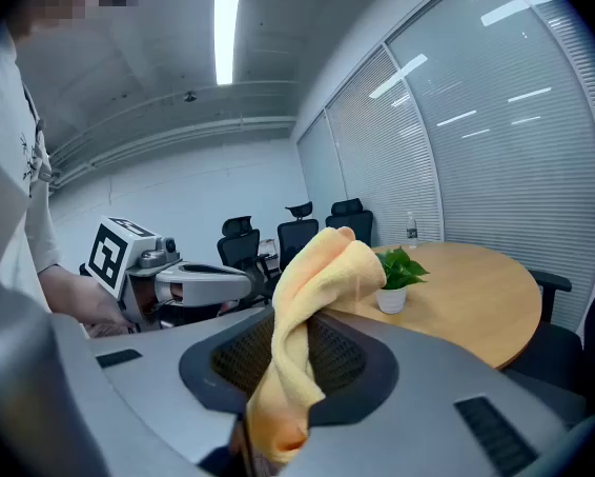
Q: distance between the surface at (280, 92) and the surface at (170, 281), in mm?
Approx. 3468 millimetres
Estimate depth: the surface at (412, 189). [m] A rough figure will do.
Approx. 1.12 metres
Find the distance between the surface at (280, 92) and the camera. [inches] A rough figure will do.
Approx. 89 inches
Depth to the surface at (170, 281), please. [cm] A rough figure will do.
Approx. 13 centimetres
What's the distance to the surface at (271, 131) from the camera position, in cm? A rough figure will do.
Approx. 278 centimetres
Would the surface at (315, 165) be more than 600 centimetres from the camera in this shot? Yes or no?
No
